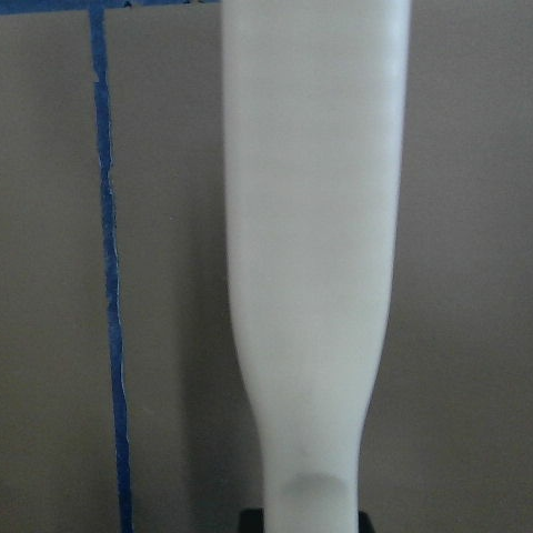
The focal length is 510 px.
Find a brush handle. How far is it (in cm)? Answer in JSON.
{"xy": [317, 67], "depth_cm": 11.1}
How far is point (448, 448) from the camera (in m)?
0.341
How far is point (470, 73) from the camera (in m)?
0.300
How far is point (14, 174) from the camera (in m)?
0.336
